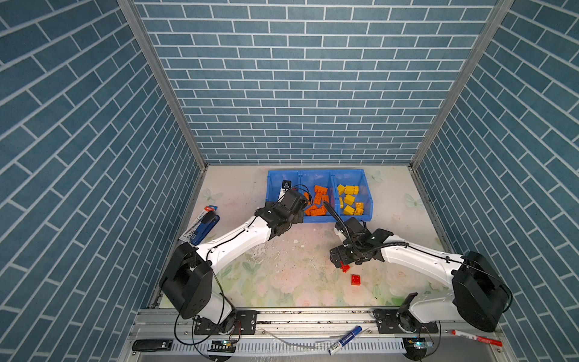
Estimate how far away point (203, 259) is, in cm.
44.4
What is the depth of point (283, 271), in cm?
87.3
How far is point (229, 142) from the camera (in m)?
1.173
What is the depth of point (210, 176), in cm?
118.8
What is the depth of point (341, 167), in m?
1.283
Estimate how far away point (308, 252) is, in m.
0.925
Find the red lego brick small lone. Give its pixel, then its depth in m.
(355, 280), 0.832 m
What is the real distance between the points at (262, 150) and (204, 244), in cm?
80.8
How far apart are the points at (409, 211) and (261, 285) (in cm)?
75.8
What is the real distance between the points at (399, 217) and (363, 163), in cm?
38.8
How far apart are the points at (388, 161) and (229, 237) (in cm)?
105.7
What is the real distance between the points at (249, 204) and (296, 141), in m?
0.399
